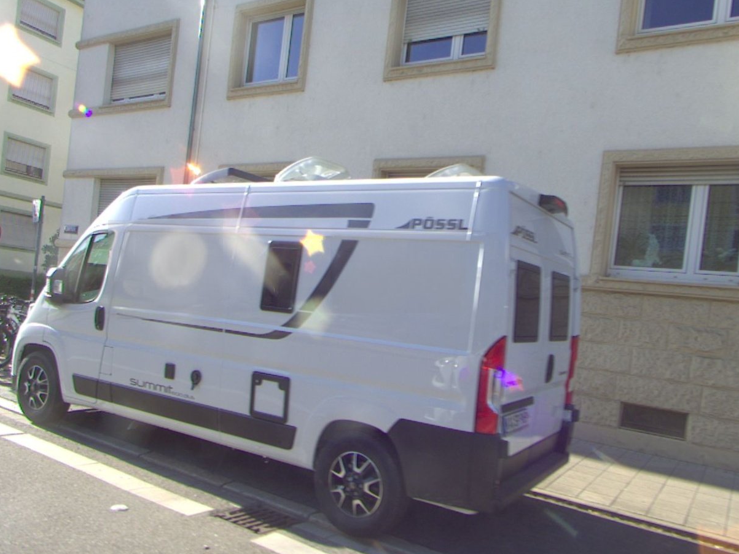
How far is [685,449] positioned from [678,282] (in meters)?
2.01

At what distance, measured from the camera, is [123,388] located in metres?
5.54

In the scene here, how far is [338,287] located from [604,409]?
16.4 ft

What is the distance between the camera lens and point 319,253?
4.50 m

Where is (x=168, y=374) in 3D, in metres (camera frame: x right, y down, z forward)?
(-1.70, 0.80, 5.13)

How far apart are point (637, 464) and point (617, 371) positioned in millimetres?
1236

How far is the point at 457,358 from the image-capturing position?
12.5ft

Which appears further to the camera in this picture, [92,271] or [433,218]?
[92,271]

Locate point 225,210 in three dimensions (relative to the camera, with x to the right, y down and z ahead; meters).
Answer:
(-1.20, -0.52, 5.14)

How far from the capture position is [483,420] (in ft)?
12.1

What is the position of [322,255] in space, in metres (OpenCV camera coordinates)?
(-0.34, -0.15, 4.48)

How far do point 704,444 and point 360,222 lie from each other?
5.42 metres

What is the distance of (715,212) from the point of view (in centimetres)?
785

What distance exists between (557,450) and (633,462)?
2.34m

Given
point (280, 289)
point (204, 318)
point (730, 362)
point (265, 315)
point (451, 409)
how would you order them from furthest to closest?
point (730, 362)
point (280, 289)
point (204, 318)
point (265, 315)
point (451, 409)

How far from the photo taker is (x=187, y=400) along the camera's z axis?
5.08 metres

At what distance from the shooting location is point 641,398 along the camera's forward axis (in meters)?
7.53

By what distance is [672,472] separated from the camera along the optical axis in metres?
6.63

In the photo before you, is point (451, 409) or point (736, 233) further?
point (736, 233)

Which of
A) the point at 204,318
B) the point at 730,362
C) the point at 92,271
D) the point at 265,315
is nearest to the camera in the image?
the point at 265,315

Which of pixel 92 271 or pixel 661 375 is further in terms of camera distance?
pixel 661 375

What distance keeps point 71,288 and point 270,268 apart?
2.84m

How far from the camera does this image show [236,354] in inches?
190
